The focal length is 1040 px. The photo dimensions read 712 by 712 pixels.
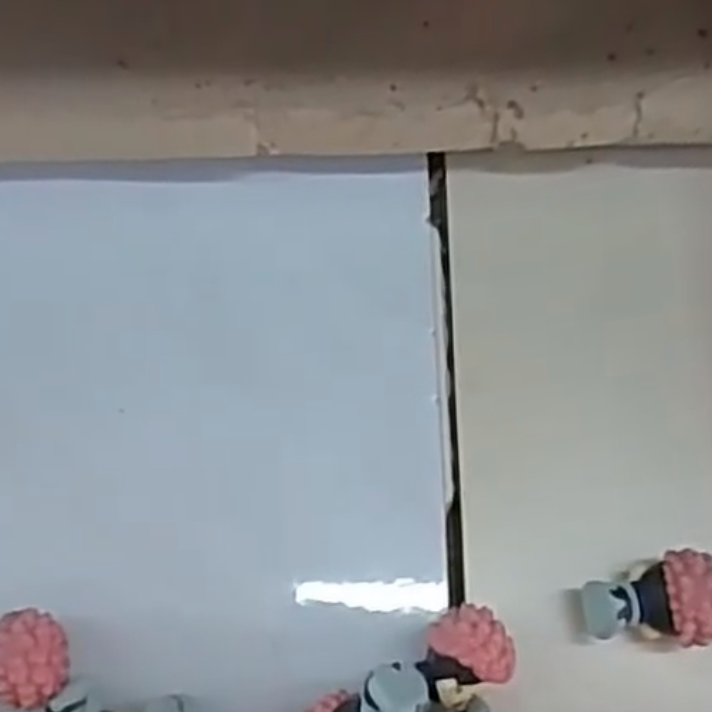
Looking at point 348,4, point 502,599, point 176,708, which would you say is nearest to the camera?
point 176,708

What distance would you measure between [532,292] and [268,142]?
0.072 m

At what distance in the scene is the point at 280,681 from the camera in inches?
8.64

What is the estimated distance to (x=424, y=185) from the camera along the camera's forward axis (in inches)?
10.30

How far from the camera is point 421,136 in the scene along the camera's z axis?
25.0 cm

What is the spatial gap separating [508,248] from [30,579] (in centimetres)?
13.7

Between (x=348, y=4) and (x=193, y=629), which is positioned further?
(x=348, y=4)

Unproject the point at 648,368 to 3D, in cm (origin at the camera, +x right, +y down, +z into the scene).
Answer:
(6.8, 0.4, 25.1)

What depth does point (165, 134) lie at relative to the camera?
0.243m

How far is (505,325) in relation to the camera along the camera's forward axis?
0.252 metres

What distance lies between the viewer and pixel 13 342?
24.2 cm

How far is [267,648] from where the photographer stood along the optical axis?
8.75 inches

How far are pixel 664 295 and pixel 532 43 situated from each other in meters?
0.067

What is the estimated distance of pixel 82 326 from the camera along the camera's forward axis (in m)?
0.243

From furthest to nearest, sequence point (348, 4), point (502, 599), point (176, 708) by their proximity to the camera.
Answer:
point (348, 4), point (502, 599), point (176, 708)

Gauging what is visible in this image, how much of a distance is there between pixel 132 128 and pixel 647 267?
4.97 inches

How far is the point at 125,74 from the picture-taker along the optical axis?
244 millimetres

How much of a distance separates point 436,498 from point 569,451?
0.108 ft

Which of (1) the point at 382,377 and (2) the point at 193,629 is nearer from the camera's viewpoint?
(2) the point at 193,629

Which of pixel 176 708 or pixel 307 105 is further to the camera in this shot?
pixel 307 105

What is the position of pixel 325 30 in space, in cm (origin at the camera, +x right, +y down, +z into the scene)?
(-0.8, -7.6, 25.3)

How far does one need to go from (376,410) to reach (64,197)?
90mm

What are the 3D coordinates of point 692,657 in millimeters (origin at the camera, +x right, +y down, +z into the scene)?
(74, 67, 230)
